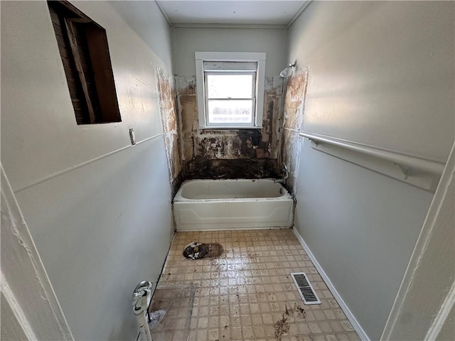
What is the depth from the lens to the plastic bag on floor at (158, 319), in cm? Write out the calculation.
Opposite edges: (153, 311), (153, 329)
Actual size across the view ≈ 13.0 cm
Size in the image = 329 − 311 = 18 px
Focal length ≈ 190 px
Depth = focal length × actual size ÷ size in the image = 190 × 13.0 ÷ 18 = 137.2 cm
